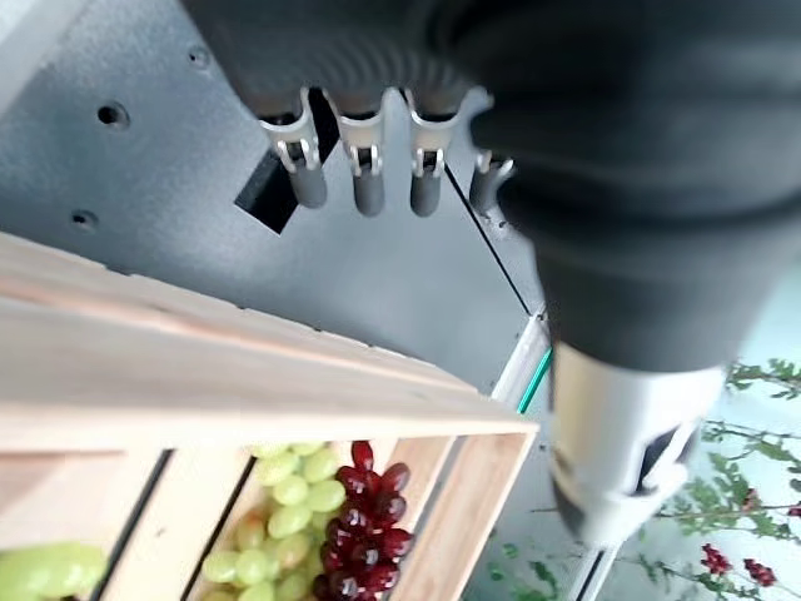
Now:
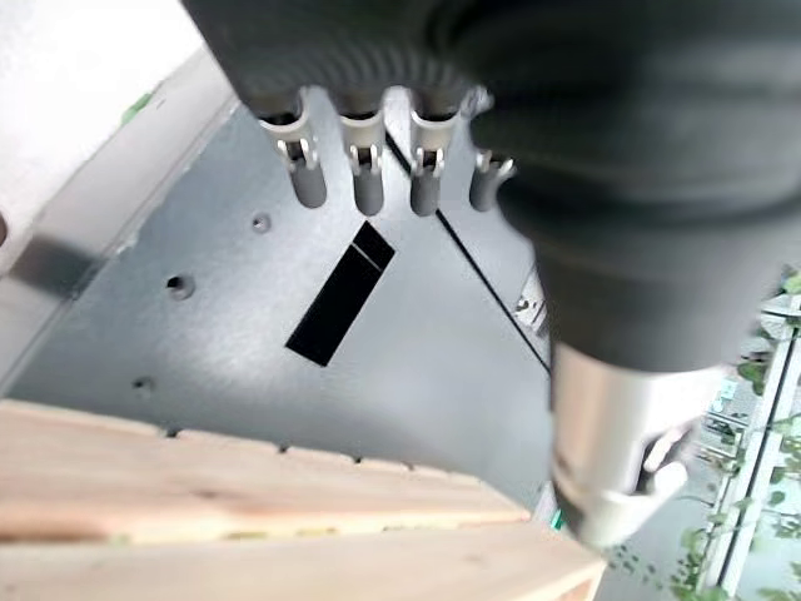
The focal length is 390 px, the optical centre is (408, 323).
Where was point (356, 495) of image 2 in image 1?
[311, 344]
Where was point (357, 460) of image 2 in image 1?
[316, 329]
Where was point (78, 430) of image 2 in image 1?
[21, 250]
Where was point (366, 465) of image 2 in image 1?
[325, 334]
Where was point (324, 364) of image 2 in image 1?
[277, 232]
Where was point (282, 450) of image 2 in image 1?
[240, 307]
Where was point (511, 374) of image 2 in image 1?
[468, 270]
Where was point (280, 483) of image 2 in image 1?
[235, 322]
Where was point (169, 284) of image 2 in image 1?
[100, 115]
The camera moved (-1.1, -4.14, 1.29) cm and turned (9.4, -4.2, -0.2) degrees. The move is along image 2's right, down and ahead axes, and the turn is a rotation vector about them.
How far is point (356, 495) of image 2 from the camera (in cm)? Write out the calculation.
Match in image 1: (311, 344)
Lens distortion: small
With the camera's turn undone = (311, 344) rotated by (-9.4, 4.2, 0.2) degrees = (339, 408)
Shift in y = 408 - 495 = -87 px
Pixels from centre = 408 - 323 = 85 px
Depth = (focal length * move down - pixels from centre * move ahead) / shift = (390 * (-4.14) - 85 * 1.29) / (-87) = (-1614.6 - 109.65) / (-87) = -1724.25 / (-87) = 19.8 cm
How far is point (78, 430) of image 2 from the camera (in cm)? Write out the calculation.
Match in image 1: (21, 250)
Lens distortion: small
With the camera's turn undone = (21, 250) rotated by (-9.4, 4.2, 0.2) degrees = (80, 316)
Shift in y = 316 - 430 = -114 px
Pixels from centre = 316 - 323 = -7 px
Depth = (focal length * move down - pixels from centre * move ahead) / shift = (390 * (-4.14) - (-7) * 1.29) / (-114) = (-1614.6 - (-9.03)) / (-114) = -1605.57 / (-114) = 14.1 cm
